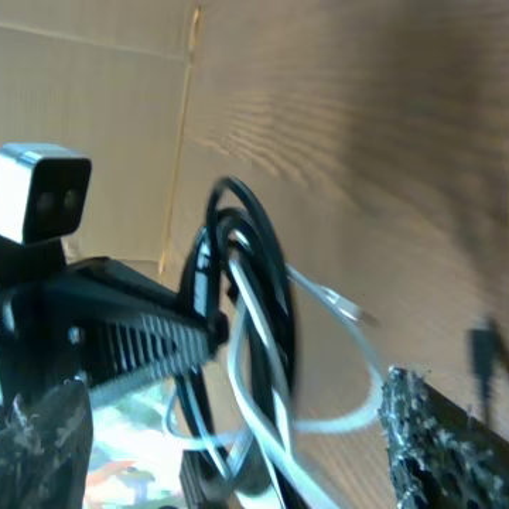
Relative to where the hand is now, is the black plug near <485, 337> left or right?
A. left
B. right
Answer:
B. right
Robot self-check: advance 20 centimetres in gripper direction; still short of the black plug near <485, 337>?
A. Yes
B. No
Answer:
B. No
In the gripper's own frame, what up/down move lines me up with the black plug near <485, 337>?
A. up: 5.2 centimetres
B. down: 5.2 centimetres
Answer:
B. down: 5.2 centimetres
